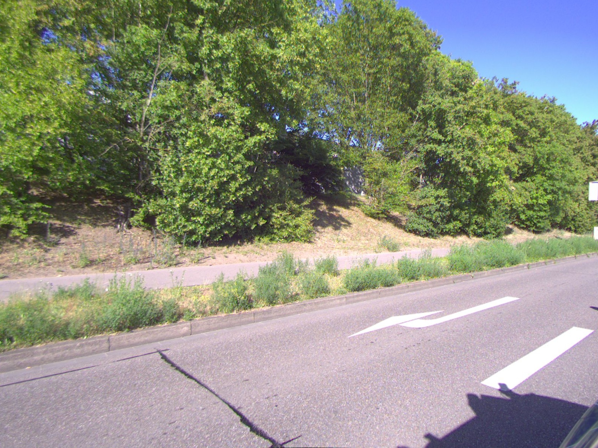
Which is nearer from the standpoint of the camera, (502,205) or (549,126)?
(502,205)

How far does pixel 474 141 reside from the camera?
16591 millimetres

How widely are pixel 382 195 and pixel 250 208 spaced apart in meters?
8.11

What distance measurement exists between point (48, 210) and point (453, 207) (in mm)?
17023

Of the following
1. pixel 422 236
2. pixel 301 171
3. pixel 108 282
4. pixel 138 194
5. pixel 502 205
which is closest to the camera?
pixel 108 282

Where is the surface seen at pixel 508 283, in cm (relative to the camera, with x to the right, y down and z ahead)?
(529, 144, 925)

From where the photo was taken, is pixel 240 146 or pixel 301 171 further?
pixel 301 171

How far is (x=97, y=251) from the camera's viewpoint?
8899mm

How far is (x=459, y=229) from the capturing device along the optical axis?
21323 millimetres

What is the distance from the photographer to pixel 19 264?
7.77m

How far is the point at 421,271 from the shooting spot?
8931 millimetres

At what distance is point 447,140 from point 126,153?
47.9ft

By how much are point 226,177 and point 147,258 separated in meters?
2.86

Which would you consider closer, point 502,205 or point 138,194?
point 138,194

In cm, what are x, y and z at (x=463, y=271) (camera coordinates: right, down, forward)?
(451, 125, 1008)

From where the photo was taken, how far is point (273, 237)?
1256 cm

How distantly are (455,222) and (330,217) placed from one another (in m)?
7.26

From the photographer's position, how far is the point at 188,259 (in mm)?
9637

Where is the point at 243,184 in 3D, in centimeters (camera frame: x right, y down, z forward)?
(-176, -121, 1175)

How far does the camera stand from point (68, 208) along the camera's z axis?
10.5m

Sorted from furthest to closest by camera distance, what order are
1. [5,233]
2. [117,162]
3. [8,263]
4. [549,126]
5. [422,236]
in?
[549,126]
[422,236]
[117,162]
[5,233]
[8,263]

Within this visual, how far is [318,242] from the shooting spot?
1346 centimetres

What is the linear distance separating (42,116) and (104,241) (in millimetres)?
3335
